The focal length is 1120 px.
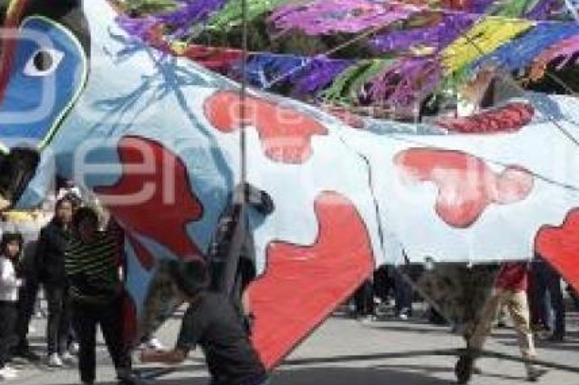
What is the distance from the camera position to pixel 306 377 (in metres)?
9.44

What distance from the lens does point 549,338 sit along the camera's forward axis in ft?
41.3

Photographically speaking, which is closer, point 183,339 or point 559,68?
point 183,339

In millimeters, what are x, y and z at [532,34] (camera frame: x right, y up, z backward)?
(1755, 1148, -8209)

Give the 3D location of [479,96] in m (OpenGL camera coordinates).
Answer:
(1.52, 0.77, -9.10)

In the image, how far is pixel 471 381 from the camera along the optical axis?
9.59m

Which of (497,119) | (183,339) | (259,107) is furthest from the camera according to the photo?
(497,119)

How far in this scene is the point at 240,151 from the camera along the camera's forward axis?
21.3ft

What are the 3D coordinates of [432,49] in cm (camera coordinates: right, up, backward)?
(107, 108, -848)

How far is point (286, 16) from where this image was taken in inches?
309

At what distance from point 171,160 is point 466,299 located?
372 cm

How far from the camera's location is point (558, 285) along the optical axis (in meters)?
12.7

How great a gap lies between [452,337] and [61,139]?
6.91m

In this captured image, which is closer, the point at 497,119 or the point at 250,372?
the point at 250,372

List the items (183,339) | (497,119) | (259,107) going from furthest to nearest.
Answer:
1. (497,119)
2. (259,107)
3. (183,339)

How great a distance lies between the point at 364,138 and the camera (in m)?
7.21

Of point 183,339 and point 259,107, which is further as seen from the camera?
point 259,107

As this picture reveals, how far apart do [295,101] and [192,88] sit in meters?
0.86

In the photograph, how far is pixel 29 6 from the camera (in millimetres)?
6462

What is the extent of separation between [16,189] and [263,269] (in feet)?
4.96

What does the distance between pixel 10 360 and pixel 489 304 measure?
168 inches

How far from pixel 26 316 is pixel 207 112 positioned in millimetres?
4289

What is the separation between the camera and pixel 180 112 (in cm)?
667
